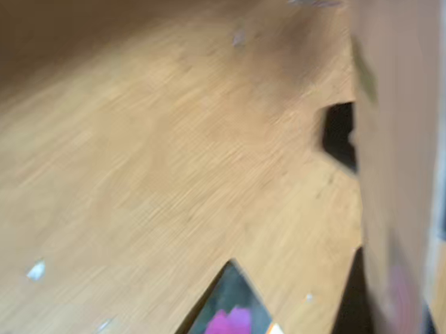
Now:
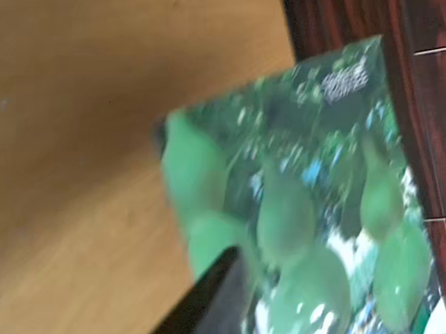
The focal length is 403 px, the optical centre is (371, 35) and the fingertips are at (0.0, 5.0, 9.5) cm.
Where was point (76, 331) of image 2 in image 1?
[119, 201]
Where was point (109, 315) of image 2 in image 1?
[167, 182]
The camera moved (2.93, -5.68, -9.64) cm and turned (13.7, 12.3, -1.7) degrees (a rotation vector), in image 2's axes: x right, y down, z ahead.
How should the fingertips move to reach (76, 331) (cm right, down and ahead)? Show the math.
Match in image 1: (119, 201)
Lens distortion: small
Without the rotation = (119, 201) rotated by (-13.7, -12.3, 1.7) degrees = (-91, 369)
Shift in x = -91 - 76 = -167 px
Pixels from centre = -91 - 371 = -462 px
Depth = (focal length * move right - pixels from centre * move ahead) / shift = (403 * 2.93 - (-462) * (-9.64)) / (-167) = (1180.79 - 4453.68) / (-167) = -3272.89 / (-167) = 19.6 cm
Right of the camera ≈ -14.5 cm
Down from the camera ≈ 13.6 cm
From the fingertips = (right, down, depth) - fingertips = (-14.5, 13.6, 19.6) - (0.0, 5.0, 9.5) = (-14.5, 8.6, 10.1) cm
Would the fingertips close on that exact spot? no
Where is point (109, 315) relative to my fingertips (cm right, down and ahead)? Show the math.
Match in image 1: (167, 182)
Lens distortion: small
Without the rotation = (167, 182) rotated by (-13.7, -12.3, 1.7) degrees = (-7, 332)
Shift in x = -7 - 109 = -116 px
Pixels from centre = -7 - 371 = -378 px
Depth = (focal length * move right - pixels from centre * move ahead) / shift = (403 * 2.93 - (-378) * (-9.64)) / (-116) = (1180.79 - 3643.92) / (-116) = -2463.13 / (-116) = 21.2 cm
Right of the camera ≈ -13.9 cm
Down from the camera ≈ 13.9 cm
From the fingertips = (right, down, depth) - fingertips = (-13.9, 13.9, 21.2) - (0.0, 5.0, 9.5) = (-13.9, 8.9, 11.7) cm
Would the fingertips close on that exact spot? no
